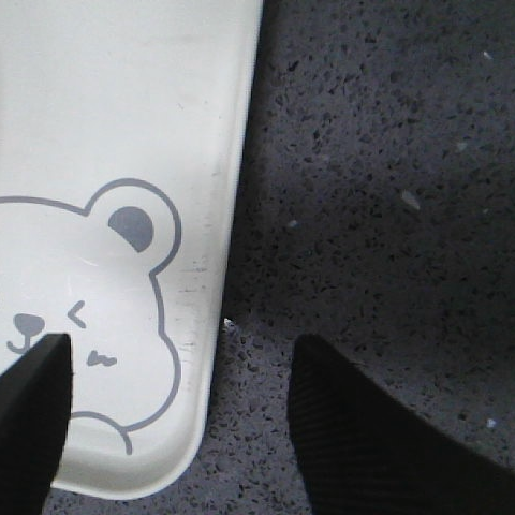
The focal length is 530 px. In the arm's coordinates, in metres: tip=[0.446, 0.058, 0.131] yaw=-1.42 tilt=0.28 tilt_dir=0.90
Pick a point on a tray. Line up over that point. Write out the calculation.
Tray: at (85, 120)
Going straight down, the gripper lands at: (215, 299)
Offset right in the image ≈ -0.048 m
Offset up in the image ≈ 0.059 m
Image right, in the arm's axes = (cos(yaw), sin(yaw)) = (cos(-1.42), sin(-1.42)) = (0.150, -0.989)
Image up, in the arm's axes = (-sin(yaw), cos(yaw)) = (0.989, 0.150)
Move = offset right * image right + offset up * image up = -0.048 * (0.150, -0.989) + 0.059 * (0.989, 0.150) = (0.051, 0.056) m
Goal = tip + move = (0.446, 0.058) + (0.051, 0.056) = (0.497, 0.114) m
Distance to move = sqrt(0.051^2 + 0.056^2) = 0.076 m
Lined up before the move (within 0.02 m)? 0.076 >= 0.02, so no
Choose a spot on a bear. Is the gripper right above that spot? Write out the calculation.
Bear: at (6, 270)
Going straight down, the gripper lands at: (215, 299)
Offset right in the image ≈ -0.078 m
Offset up in the image ≈ 0.004 m
Image right, in the arm's axes = (cos(yaw), sin(yaw)) = (cos(-1.42), sin(-1.42)) = (0.150, -0.989)
Image up, in the arm's axes = (-sin(yaw), cos(yaw)) = (0.989, 0.150)
Move = offset right * image right + offset up * image up = -0.078 * (0.150, -0.989) + 0.004 * (0.989, 0.150) = (-0.008, 0.078) m
Goal = tip + move = (0.446, 0.058) + (-0.008, 0.078) = (0.438, 0.136) m
Distance to move = sqrt((-0.008)^2 + 0.078^2) = 0.078 m
Lined up (within 0.02 m)? 0.078 >= 0.02, so no
